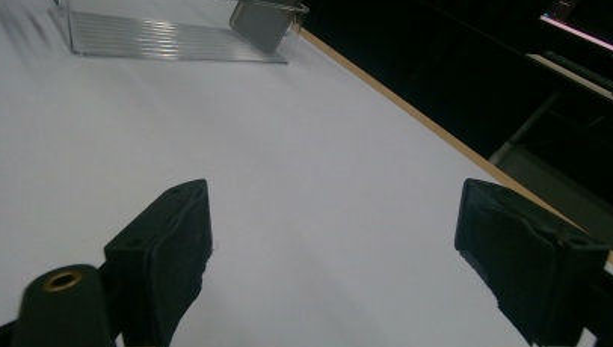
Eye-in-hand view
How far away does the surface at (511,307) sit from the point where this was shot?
It's roughly 7.6 cm from the lens.
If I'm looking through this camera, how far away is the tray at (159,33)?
It's 36.7 cm away.
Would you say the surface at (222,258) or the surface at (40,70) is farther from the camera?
The surface at (40,70) is the more distant one.
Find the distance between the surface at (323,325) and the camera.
About 17.8 cm.
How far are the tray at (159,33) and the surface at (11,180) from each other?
Roughly 24.9 cm.
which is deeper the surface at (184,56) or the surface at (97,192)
Farther: the surface at (184,56)
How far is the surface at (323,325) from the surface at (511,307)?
The distance is about 12.1 cm.
